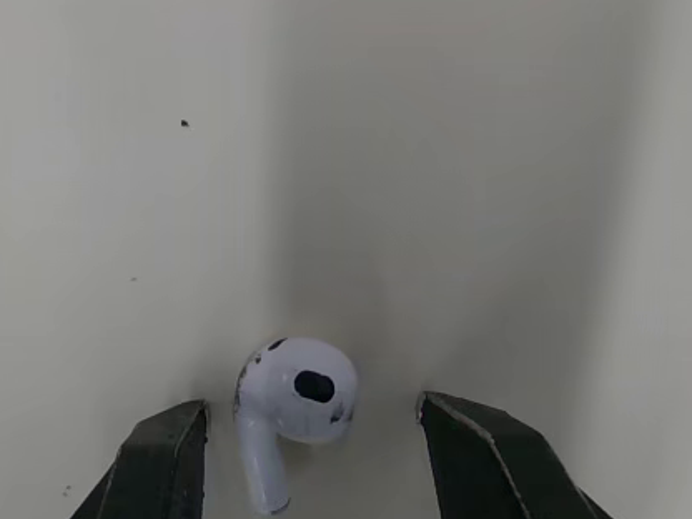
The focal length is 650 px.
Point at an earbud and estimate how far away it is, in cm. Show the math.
Location: (301, 388)
Endpoints: (244, 461), (334, 347)
Size in the image = √((334 − 244)² + (461 − 347)²) = 145 px
Actual size ≈ 2.2 cm
Depth = focal length × actual size ÷ size in the image = 650 × 2.2 ÷ 145 = 9.9 cm
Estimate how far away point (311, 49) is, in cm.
8.3
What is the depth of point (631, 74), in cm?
8.6
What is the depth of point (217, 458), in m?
0.102
